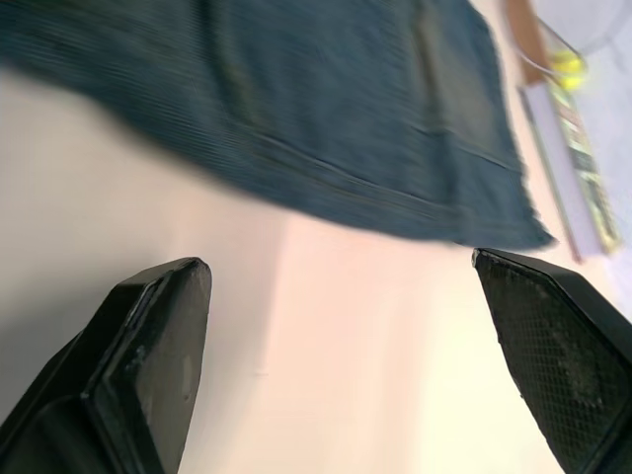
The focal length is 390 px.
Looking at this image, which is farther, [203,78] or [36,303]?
[203,78]

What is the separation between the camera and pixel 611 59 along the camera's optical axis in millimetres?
588

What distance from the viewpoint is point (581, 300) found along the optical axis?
6.4cm

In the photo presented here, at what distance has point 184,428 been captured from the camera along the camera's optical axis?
0.077 metres

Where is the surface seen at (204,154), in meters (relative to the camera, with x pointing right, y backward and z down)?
(-0.035, -0.124, -0.025)

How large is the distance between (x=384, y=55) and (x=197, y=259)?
0.190 m

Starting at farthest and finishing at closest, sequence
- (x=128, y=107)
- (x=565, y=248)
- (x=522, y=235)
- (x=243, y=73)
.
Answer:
(x=565, y=248)
(x=522, y=235)
(x=243, y=73)
(x=128, y=107)

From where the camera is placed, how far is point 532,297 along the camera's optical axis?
74 millimetres

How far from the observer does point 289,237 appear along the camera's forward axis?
146mm

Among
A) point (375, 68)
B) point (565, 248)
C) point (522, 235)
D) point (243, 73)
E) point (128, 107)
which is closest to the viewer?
point (128, 107)

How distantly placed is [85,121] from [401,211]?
5.49 inches

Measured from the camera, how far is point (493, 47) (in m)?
0.413

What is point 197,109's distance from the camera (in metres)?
0.119

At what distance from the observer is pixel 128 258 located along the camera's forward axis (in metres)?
0.102

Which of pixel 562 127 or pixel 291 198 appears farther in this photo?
pixel 562 127

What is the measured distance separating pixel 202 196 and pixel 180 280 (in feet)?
0.159

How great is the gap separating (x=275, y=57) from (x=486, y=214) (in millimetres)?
186

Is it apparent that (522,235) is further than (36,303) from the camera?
Yes

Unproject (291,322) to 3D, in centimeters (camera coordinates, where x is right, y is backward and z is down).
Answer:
(-0.8, -13.7, 3.2)

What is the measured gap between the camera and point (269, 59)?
151 millimetres

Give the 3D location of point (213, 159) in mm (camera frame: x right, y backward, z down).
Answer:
(-32, -126, -23)

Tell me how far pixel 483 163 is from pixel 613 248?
30.9 centimetres

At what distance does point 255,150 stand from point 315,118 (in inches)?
1.53
